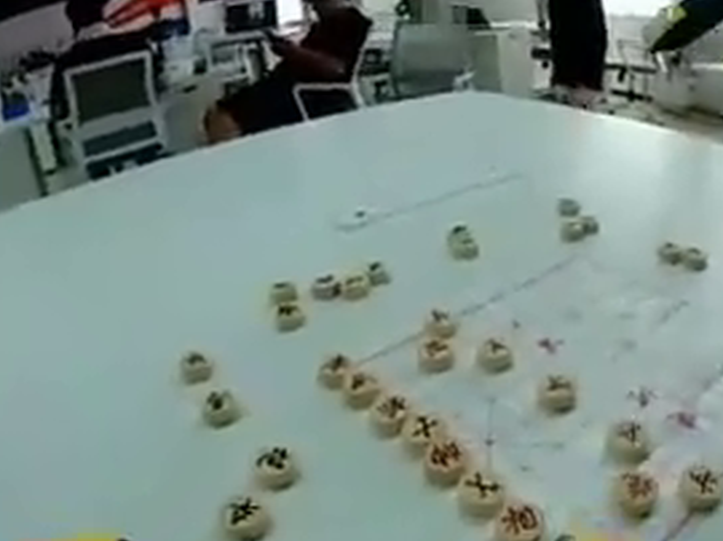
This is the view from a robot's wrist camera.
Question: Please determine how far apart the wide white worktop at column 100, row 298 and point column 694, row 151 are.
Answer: Somewhere around 916 millimetres.

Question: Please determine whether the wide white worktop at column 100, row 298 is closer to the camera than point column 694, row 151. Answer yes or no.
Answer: Yes.

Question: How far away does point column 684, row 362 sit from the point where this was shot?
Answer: That's 364 millimetres.

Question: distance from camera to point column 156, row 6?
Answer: Close to 5285 millimetres.

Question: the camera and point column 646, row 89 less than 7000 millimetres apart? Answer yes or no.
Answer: Yes.

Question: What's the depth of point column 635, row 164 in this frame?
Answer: That's 770 millimetres.

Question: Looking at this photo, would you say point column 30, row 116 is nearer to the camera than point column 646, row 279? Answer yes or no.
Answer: No.

